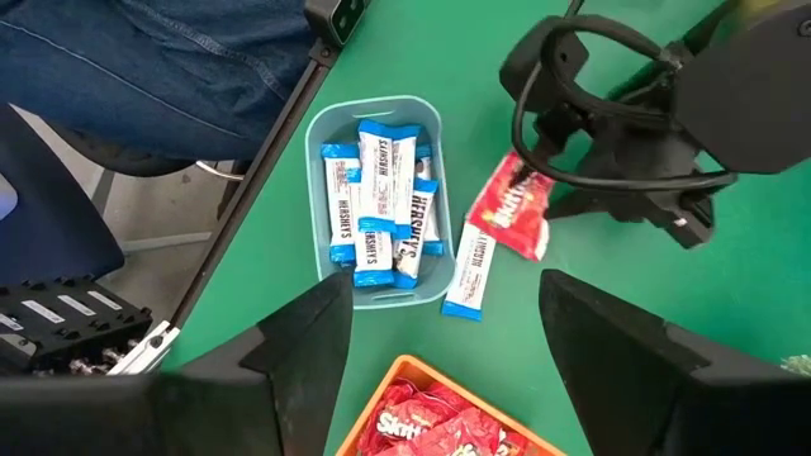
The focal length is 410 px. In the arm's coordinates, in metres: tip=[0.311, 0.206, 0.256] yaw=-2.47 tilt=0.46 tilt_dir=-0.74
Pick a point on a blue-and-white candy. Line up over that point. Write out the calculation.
Blue-and-white candy: pixel (468, 269)
Spot straight below the gripper: (438, 277)
Error right in the picture ~ 0.026 m
Error up in the picture ~ 0.007 m
Picture right, in the arm's axes = (cos(yaw), sin(yaw)) = (cos(-2.47), sin(-2.47)) = (-0.783, -0.622)
Picture up, in the arm's axes = (-sin(yaw), cos(yaw)) = (0.622, -0.783)
Move = error right * picture right + error up * picture up = 0.026 * (-0.783, -0.622) + 0.007 * (0.622, -0.783) = (-0.016, -0.022) m
Target = tip + move = (0.311, 0.206) + (-0.016, -0.022) = (0.295, 0.184) m
Distance to move = sqrt((-0.016)**2 + (-0.022)**2) = 0.027 m
Lined up to begin with (within 0.02 m)? 0.027 >= 0.02, so no
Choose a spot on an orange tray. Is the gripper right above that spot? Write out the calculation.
Orange tray: pixel (412, 379)
Spot straight below the gripper: (438, 277)
Error right in the picture ~ -0.021 m
Error up in the picture ~ -0.086 m
Picture right, in the arm's axes = (cos(yaw), sin(yaw)) = (cos(-2.47), sin(-2.47)) = (-0.783, -0.622)
Picture up, in the arm's axes = (-sin(yaw), cos(yaw)) = (0.622, -0.783)
Move = error right * picture right + error up * picture up = -0.021 * (-0.783, -0.622) + (-0.086) * (0.622, -0.783) = (-0.037, 0.080) m
Target = tip + move = (0.311, 0.206) + (-0.037, 0.080) = (0.274, 0.286) m
Distance to move = sqrt((-0.037)**2 + 0.080**2) = 0.088 m
Lined up (within 0.02 m)? 0.088 >= 0.02, so no
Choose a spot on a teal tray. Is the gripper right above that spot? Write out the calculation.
Teal tray: pixel (375, 104)
Spot straight below the gripper: (438, 277)
Error right in the picture ~ -0.046 m
Error up in the picture ~ 0.131 m
Picture right, in the arm's axes = (cos(yaw), sin(yaw)) = (cos(-2.47), sin(-2.47)) = (-0.783, -0.622)
Picture up, in the arm's axes = (-sin(yaw), cos(yaw)) = (0.622, -0.783)
Move = error right * picture right + error up * picture up = -0.046 * (-0.783, -0.622) + 0.131 * (0.622, -0.783) = (0.117, -0.074) m
Target = tip + move = (0.311, 0.206) + (0.117, -0.074) = (0.428, 0.132) m
Distance to move = sqrt(0.117**2 + (-0.074)**2) = 0.138 m
Lined up (within 0.02 m)? 0.138 >= 0.02, so no
